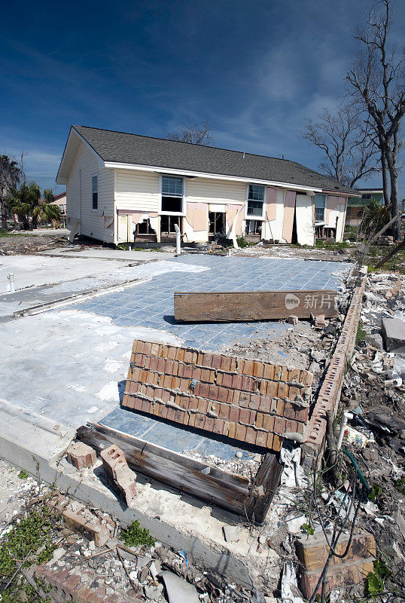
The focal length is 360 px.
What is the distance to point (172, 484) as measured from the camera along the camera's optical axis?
2.49 meters

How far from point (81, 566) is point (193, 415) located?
129 centimetres

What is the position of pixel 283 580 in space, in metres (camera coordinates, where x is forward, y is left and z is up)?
(1.97, -0.45, -1.53)

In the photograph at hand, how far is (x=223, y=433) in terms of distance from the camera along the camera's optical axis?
9.64 ft

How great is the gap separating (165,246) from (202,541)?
15993 millimetres

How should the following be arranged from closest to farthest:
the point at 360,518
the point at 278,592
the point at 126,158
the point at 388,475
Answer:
1. the point at 278,592
2. the point at 360,518
3. the point at 388,475
4. the point at 126,158

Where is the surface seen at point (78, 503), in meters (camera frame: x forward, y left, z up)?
(2.54, 0.88, -1.44)

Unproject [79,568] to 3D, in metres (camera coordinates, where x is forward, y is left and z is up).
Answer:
(2.13, 0.73, -1.59)

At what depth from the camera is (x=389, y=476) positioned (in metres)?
2.85

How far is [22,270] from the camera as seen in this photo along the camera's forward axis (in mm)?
10781

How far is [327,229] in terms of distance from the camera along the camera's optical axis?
2428 centimetres

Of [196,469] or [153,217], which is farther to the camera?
[153,217]

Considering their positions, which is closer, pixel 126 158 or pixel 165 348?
pixel 165 348

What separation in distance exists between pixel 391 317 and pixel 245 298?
3.17m

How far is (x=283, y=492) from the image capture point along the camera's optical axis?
2.45 metres

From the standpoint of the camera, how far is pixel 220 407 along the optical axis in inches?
118

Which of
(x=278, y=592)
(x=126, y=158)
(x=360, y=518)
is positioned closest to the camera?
(x=278, y=592)

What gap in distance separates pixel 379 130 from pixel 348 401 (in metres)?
25.4

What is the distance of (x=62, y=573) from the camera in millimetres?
2104

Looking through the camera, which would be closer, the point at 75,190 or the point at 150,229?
the point at 150,229

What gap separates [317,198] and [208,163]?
8.12 meters

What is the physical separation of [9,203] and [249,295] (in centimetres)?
3618

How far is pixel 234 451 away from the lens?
113 inches
